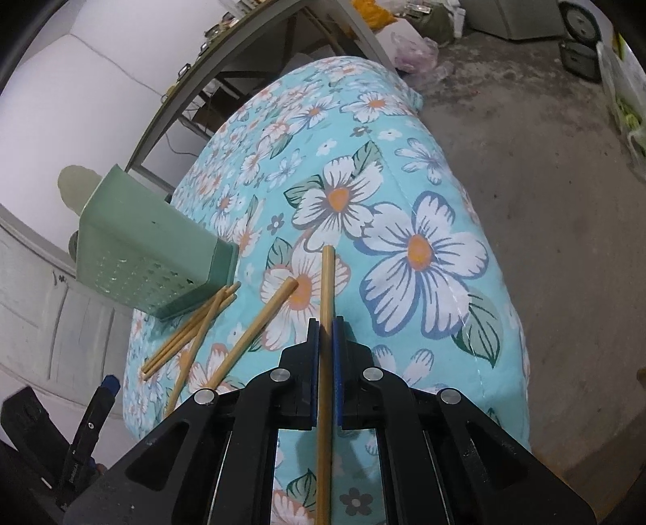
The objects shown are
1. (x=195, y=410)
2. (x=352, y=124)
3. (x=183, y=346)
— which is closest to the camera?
(x=195, y=410)

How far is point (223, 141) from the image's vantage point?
43.8cm

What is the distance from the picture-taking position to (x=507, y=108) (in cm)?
64.3

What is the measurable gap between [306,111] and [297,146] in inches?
2.75

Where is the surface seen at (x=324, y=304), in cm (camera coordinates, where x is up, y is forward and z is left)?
(-2.0, 12.5, 0.3)

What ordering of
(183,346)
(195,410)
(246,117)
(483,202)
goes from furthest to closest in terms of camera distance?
(483,202)
(246,117)
(183,346)
(195,410)

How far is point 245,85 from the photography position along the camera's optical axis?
1458mm

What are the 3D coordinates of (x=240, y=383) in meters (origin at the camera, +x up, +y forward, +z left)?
(-0.077, 0.142, 0.058)

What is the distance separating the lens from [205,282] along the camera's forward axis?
7.47 inches

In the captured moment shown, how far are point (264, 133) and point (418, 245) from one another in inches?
11.11

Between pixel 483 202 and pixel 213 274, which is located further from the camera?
pixel 483 202

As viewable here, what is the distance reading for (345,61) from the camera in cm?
30.8

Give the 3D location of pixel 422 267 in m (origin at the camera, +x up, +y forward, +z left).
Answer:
(-0.001, 0.108, -0.042)

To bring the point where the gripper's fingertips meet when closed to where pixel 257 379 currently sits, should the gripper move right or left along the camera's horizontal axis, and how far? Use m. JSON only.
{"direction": "left", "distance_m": 0.025}

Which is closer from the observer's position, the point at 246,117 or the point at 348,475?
the point at 348,475

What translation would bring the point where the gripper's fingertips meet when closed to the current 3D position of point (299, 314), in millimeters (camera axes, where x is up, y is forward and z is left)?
(9, 9, 18)

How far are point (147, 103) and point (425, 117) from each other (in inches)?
89.48

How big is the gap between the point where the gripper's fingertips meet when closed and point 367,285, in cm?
3.3

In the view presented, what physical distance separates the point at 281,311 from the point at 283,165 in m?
0.14

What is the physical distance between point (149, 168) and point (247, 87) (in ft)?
3.20

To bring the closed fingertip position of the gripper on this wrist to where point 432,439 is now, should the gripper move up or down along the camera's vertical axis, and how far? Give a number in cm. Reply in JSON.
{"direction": "down", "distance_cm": 1.8}

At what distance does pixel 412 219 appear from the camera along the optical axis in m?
0.12

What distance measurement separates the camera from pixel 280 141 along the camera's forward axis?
245 mm

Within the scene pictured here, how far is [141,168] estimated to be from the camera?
0.88m

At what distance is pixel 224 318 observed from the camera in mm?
183

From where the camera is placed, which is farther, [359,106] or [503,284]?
[359,106]
